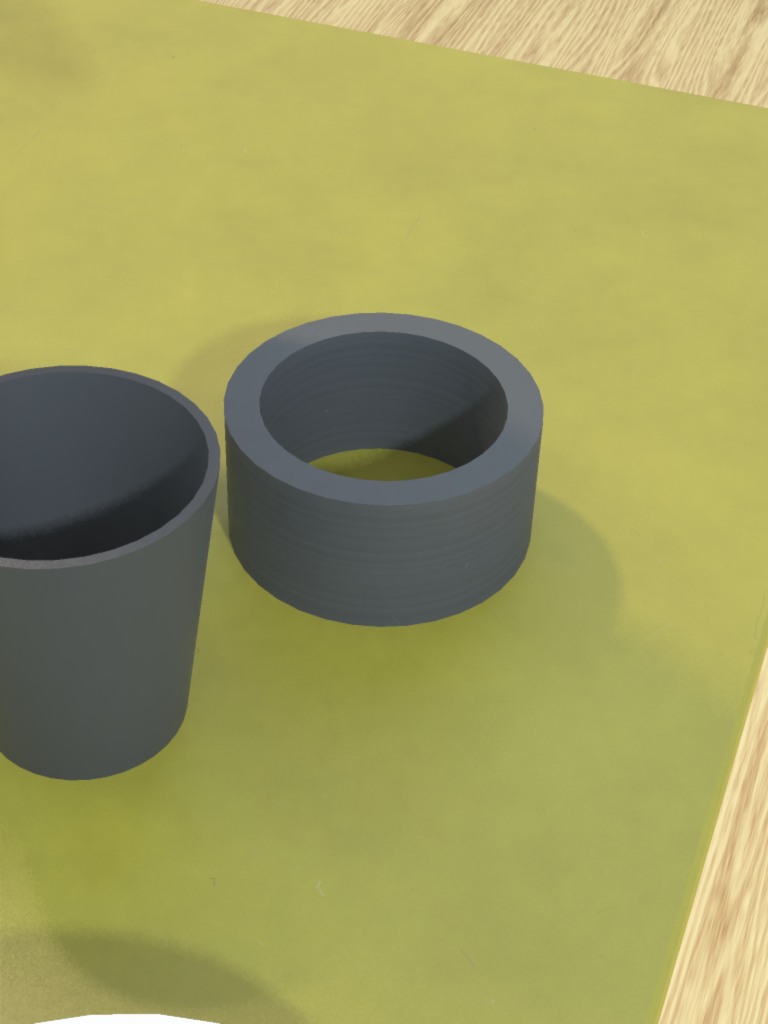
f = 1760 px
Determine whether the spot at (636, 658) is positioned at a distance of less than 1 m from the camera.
Yes.
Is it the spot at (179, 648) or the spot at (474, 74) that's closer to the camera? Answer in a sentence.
That would be the spot at (179, 648).
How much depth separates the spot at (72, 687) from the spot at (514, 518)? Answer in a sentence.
It's 0.081 m farther away.
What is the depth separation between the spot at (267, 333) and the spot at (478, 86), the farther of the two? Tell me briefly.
Close to 0.155 m.
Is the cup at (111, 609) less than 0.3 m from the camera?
No.
